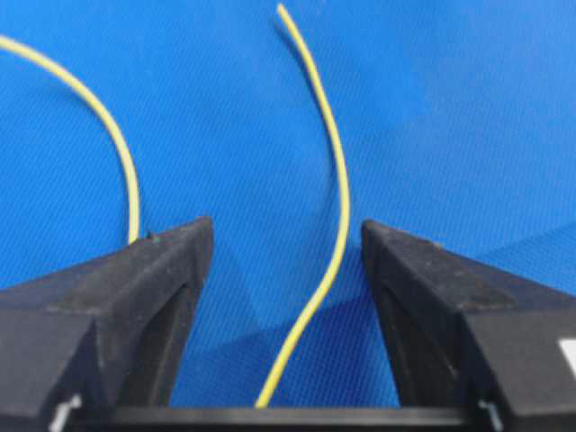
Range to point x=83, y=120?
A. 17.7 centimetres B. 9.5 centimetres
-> A
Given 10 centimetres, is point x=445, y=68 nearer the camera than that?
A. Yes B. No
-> B
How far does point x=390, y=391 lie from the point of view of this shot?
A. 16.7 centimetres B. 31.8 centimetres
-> A
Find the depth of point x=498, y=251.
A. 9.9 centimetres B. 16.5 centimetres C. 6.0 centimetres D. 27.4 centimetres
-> B
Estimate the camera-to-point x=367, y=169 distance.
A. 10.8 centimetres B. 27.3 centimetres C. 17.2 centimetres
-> C
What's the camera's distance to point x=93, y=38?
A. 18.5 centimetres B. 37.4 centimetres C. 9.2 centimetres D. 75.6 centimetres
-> A
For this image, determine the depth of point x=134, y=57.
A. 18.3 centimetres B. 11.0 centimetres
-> A
